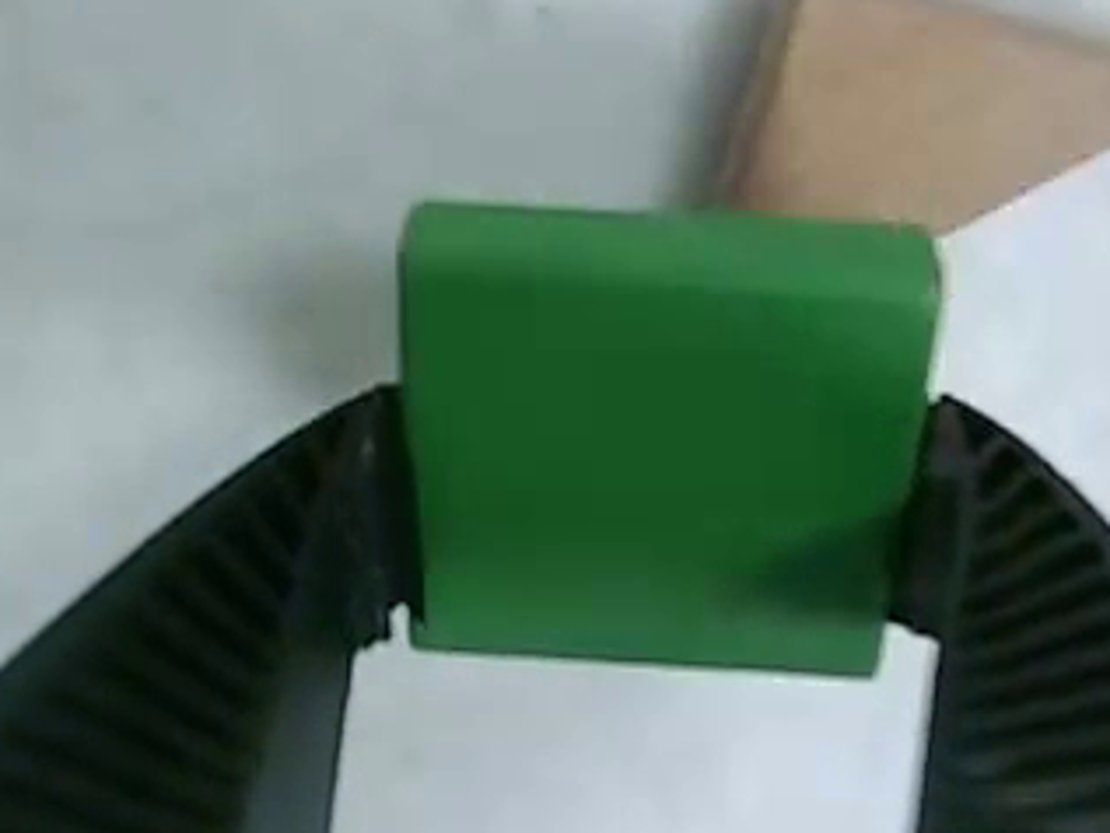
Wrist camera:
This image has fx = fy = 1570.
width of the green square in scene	3.7 cm
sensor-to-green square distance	11.3 cm
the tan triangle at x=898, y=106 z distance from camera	12.4 cm
